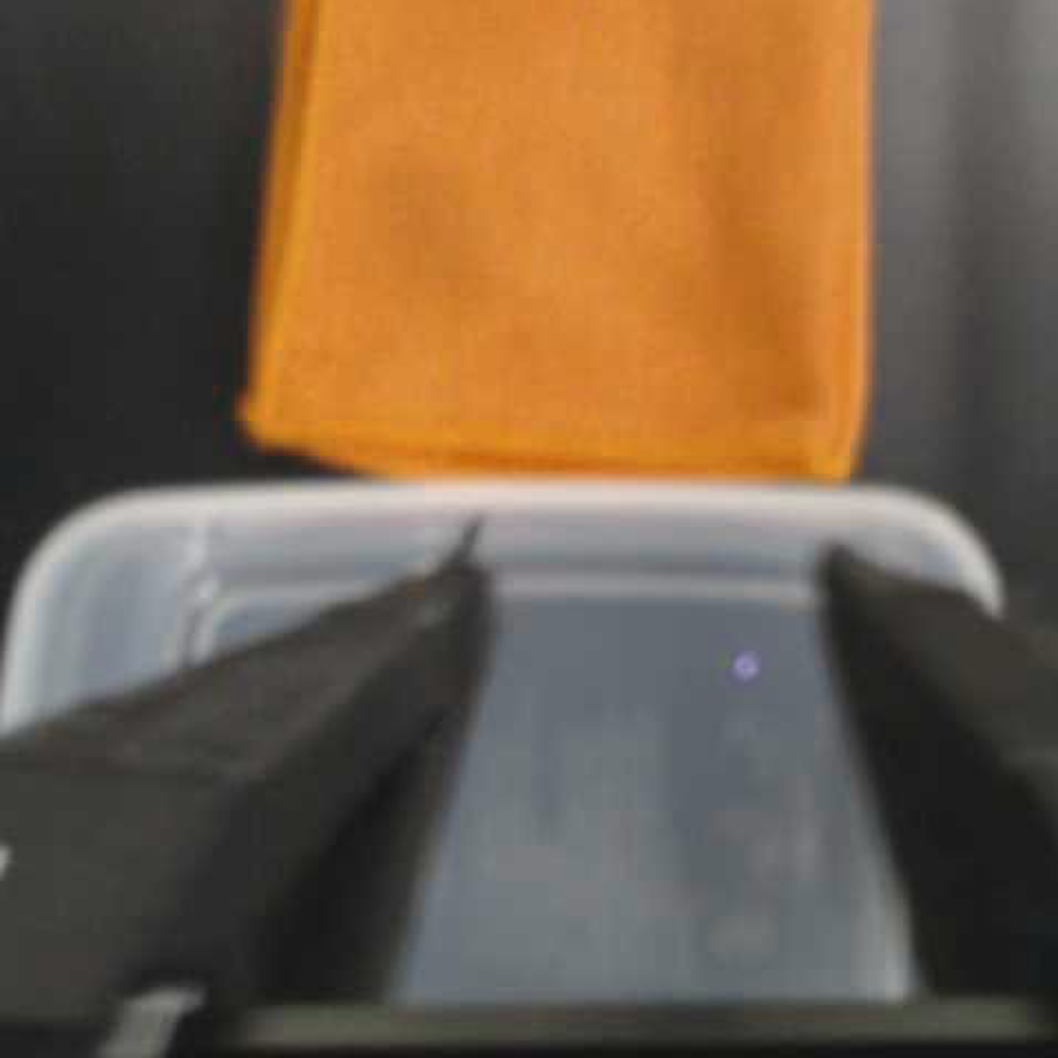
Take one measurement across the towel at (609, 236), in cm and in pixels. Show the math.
True span ≈ 16.0 cm
Opposite edges: (259, 233), (870, 239)
Apparent span = √((870 - 259)² + (239 - 233)²) = 611 px
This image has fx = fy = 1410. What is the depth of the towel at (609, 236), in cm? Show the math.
Depth = focal length × true span / apparent span = 1410 × 16.0 / 611 = 36.9 cm
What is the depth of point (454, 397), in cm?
35.6
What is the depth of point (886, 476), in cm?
36.4
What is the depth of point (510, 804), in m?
0.349
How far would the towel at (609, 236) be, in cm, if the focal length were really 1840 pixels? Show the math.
Depth = focal length × true span / apparent span = 1840 × 16.0 / 611 = 48.2 cm
